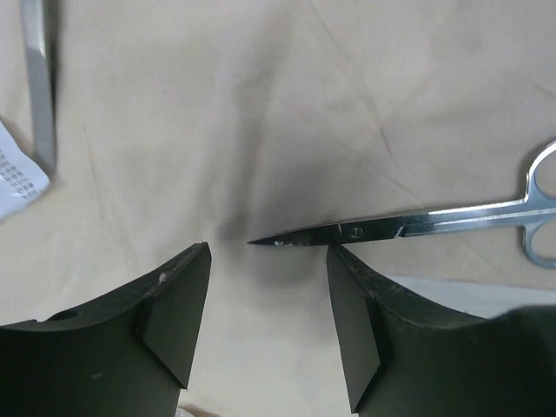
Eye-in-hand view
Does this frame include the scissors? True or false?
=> True.
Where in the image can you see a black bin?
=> Not visible.
